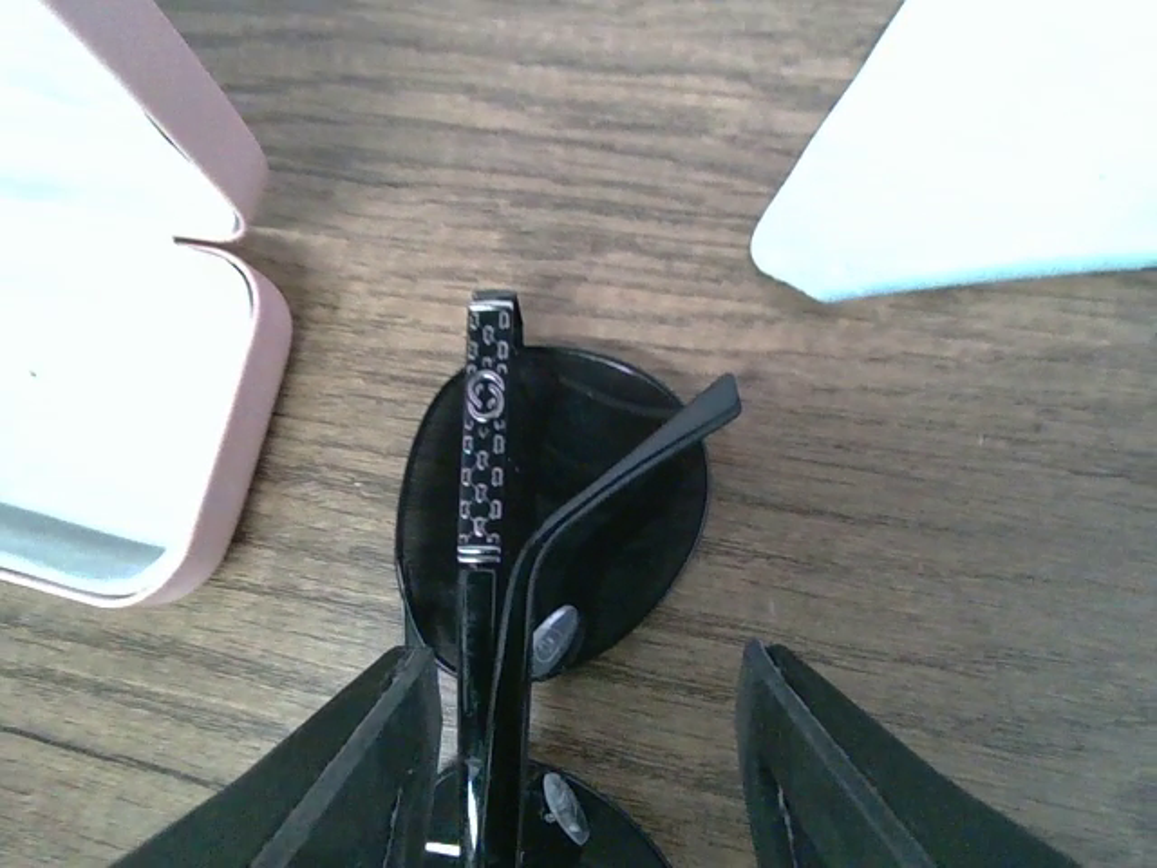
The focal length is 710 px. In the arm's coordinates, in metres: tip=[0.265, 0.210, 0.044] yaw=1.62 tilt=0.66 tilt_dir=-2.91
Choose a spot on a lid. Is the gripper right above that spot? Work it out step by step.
Lid: pixel (170, 167)
Where the gripper would land: (611, 663)
Offset right in the image ~ -0.069 m
Offset up in the image ~ 0.081 m
Image right, in the arm's axes = (cos(yaw), sin(yaw)) = (cos(1.62), sin(1.62)) = (-0.049, 0.999)
Image up, in the arm's axes = (-sin(yaw), cos(yaw)) = (-0.999, -0.049)
Move = offset right * image right + offset up * image up = -0.069 * (-0.049, 0.999) + 0.081 * (-0.999, -0.049) = (-0.078, -0.073) m
Goal = tip + move = (0.265, 0.210) + (-0.078, -0.073) = (0.187, 0.137) m
Distance to move = sqrt((-0.078)**2 + (-0.073)**2) = 0.107 m
Lined up (within 0.02 m)? 0.107 >= 0.02, so no
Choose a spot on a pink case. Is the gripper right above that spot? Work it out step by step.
Pink case: pixel (58, 556)
Where the gripper would land: (611, 663)
Offset right in the image ~ -0.102 m
Offset up in the image ~ 0.019 m
Image right, in the arm's axes = (cos(yaw), sin(yaw)) = (cos(1.62), sin(1.62)) = (-0.049, 0.999)
Image up, in the arm's axes = (-sin(yaw), cos(yaw)) = (-0.999, -0.049)
Move = offset right * image right + offset up * image up = -0.102 * (-0.049, 0.999) + 0.019 * (-0.999, -0.049) = (-0.014, -0.103) m
Goal = tip + move = (0.265, 0.210) + (-0.014, -0.103) = (0.251, 0.107) m
Distance to move = sqrt((-0.014)**2 + (-0.103)**2) = 0.104 m
Lined up (within 0.02 m)? 0.104 >= 0.02, so no
